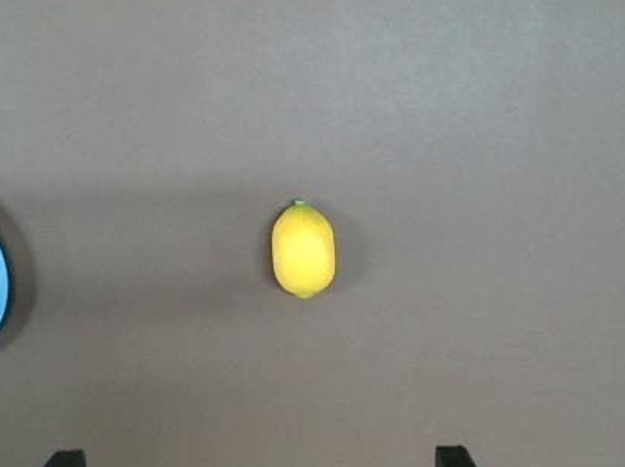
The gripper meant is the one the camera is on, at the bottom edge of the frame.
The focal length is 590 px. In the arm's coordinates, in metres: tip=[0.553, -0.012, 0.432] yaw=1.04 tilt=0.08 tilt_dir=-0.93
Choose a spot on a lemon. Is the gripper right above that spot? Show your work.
Lemon: pixel (303, 241)
Where the gripper would land: (298, 226)
Gap right in the picture ≈ 0.004 m
Gap up in the picture ≈ -0.014 m
Picture right, in the arm's axes = (cos(yaw), sin(yaw)) = (cos(1.04), sin(1.04)) = (0.506, 0.862)
Picture up, in the arm's axes = (-sin(yaw), cos(yaw)) = (-0.862, 0.506)
Move = gap right * picture right + gap up * picture up = 0.004 * (0.506, 0.862) + (-0.014) * (-0.862, 0.506) = (0.014, -0.004) m
New position = tip + move = (0.553, -0.012) + (0.014, -0.004) = (0.567, -0.016) m
Length of the move = sqrt(0.014^2 + (-0.004)^2) = 0.015 m
Lined up (within 0.02 m)? 0.015 < 0.02, so yes
